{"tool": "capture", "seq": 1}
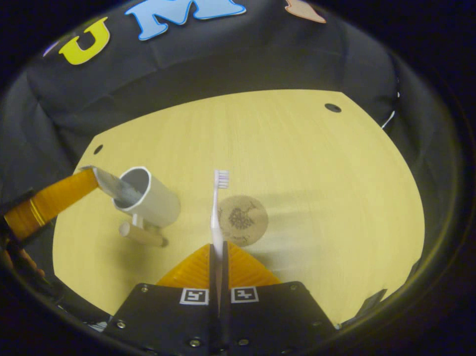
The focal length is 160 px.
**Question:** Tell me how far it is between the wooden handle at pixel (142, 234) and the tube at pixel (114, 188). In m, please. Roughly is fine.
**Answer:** 0.08

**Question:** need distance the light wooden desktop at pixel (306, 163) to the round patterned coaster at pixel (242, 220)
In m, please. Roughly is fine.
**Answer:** 0.18

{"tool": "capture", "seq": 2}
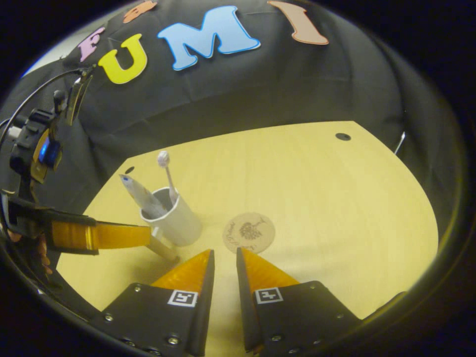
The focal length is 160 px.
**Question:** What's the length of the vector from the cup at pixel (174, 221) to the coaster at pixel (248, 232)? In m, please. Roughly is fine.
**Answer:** 0.12

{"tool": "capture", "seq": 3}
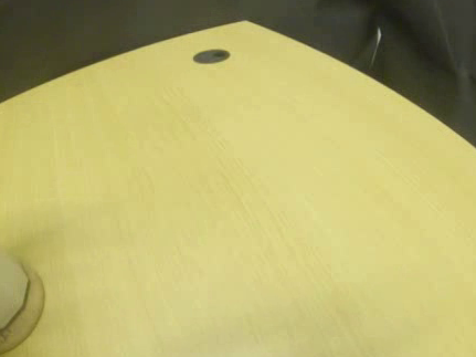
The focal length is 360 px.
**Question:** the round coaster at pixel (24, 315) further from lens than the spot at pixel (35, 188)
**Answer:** no

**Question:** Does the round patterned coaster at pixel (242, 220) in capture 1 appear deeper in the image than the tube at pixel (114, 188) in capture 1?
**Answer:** yes

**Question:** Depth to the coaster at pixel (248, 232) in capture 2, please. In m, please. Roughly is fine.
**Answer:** 0.26

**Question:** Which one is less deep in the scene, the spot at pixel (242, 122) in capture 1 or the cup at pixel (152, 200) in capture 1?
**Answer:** cup at pixel (152, 200) in capture 1

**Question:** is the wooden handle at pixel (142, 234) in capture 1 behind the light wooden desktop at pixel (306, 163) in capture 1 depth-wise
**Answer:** no

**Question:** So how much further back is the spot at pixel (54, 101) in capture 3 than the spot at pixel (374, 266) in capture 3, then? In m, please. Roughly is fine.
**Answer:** 0.25

